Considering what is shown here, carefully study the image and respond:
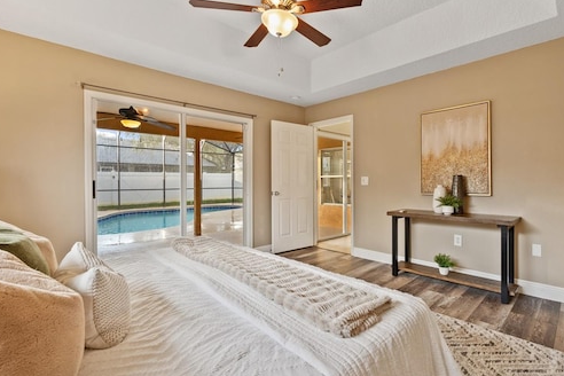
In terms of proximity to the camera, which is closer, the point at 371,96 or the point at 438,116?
the point at 438,116

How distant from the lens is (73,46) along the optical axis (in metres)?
2.99

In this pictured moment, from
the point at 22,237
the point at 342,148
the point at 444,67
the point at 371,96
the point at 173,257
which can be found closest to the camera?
the point at 22,237

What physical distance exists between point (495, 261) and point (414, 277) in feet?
2.85

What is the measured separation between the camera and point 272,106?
14.8ft

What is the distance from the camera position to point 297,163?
15.2 ft

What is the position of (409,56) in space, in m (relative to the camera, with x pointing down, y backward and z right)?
(-1.46, -2.95, 1.43)

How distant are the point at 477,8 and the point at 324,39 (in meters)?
1.47

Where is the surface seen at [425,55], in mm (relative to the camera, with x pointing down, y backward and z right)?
(-1412, -2813, 1545)

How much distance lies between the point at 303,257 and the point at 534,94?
339cm

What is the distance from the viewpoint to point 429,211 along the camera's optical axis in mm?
3247

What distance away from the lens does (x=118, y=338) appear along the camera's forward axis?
40.9 inches

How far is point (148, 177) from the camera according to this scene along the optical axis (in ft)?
12.1

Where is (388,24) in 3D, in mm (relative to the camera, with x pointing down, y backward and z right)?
(-1849, -3030, 1214)

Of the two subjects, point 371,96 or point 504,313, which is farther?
point 371,96

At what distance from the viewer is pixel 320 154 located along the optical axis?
6.42 metres

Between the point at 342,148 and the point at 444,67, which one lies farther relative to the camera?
the point at 342,148

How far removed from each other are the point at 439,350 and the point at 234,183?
11.6 feet

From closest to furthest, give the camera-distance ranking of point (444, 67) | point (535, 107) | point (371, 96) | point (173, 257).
point (173, 257)
point (535, 107)
point (444, 67)
point (371, 96)

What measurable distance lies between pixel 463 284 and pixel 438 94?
2211mm

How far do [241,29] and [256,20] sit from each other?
29 cm

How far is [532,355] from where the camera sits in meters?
1.65

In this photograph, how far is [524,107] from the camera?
257 centimetres
